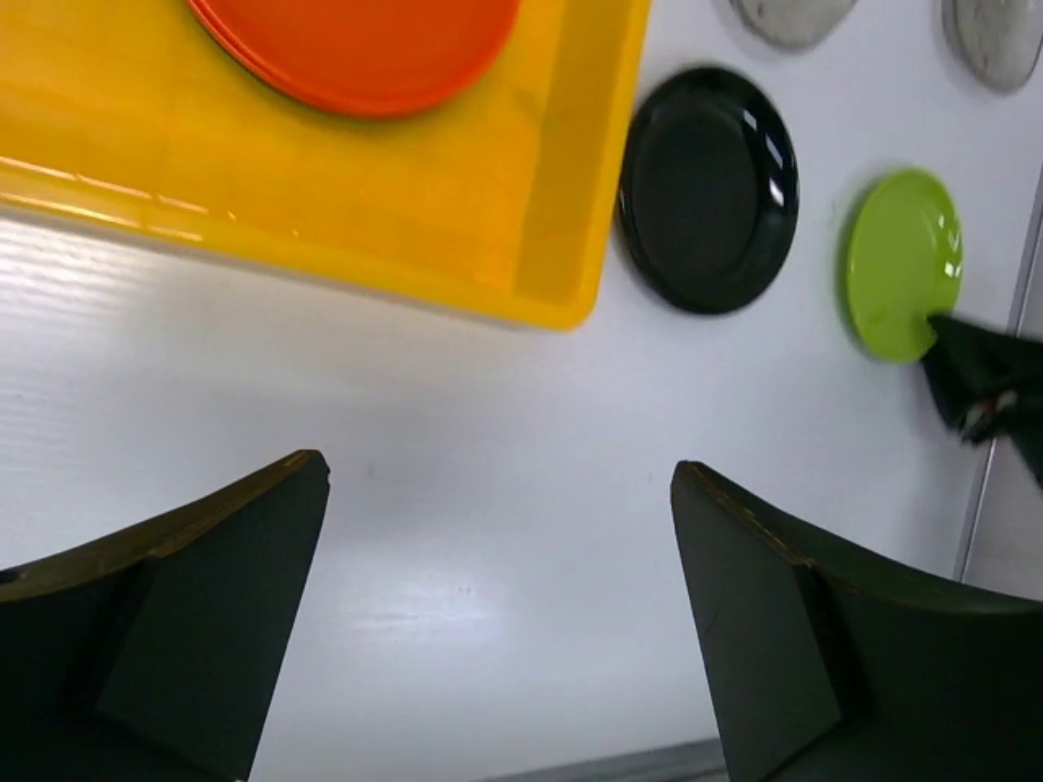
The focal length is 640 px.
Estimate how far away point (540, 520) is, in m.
0.38
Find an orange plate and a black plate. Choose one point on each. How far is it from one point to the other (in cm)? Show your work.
Orange plate: pixel (367, 49), depth: about 27.6 cm
Black plate: pixel (709, 186), depth: about 40.3 cm
Gap across the image: about 18.7 cm
Depth gap = 40.3 - 27.6 = 12.7 cm
Straight-line distance = sqrt(gap across the image^2 + depth gap^2) = sqrt(18.7^2 + 12.7^2) = 22.6 cm
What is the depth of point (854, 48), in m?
0.46
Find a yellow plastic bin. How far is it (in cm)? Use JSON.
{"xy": [328, 196], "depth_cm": 29.4}
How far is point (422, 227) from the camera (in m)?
0.32
